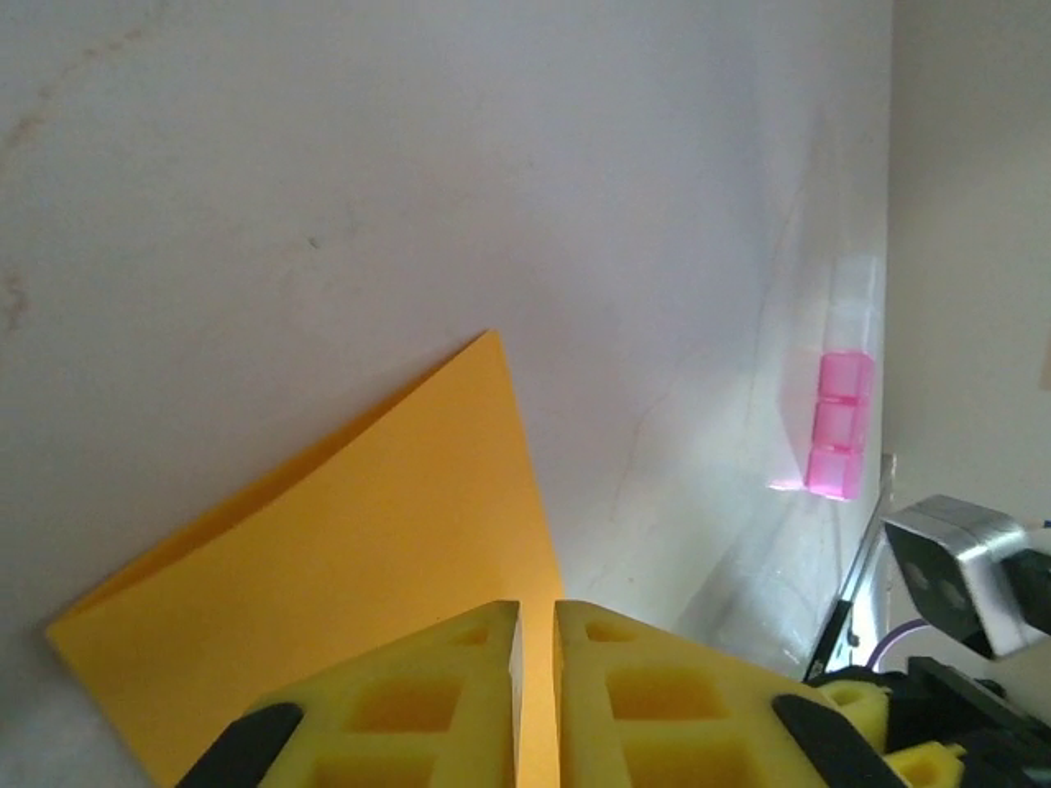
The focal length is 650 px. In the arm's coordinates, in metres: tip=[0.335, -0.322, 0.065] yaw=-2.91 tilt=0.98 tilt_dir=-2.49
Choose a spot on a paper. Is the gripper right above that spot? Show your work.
Paper: pixel (363, 560)
Where the gripper would land: (342, 567)
Gap right in the image ~ 0.006 m
Gap up in the image ~ -0.001 m
Image right, in the arm's axes = (cos(yaw), sin(yaw)) = (cos(-2.91), sin(-2.91)) = (-0.973, -0.230)
Image up, in the arm's axes = (-sin(yaw), cos(yaw)) = (0.230, -0.973)
Move = gap right * image right + gap up * image up = 0.006 * (-0.973, -0.230) + (-0.001) * (0.230, -0.973) = (-0.006, 0.000) m
Goal = tip + move = (0.335, -0.322) + (-0.006, 0.000) = (0.329, -0.322) m
Distance to move = sqrt((-0.006)**2 + 0.000**2) = 0.006 m
Lined up (within 0.02 m)? 0.006 < 0.02, so yes
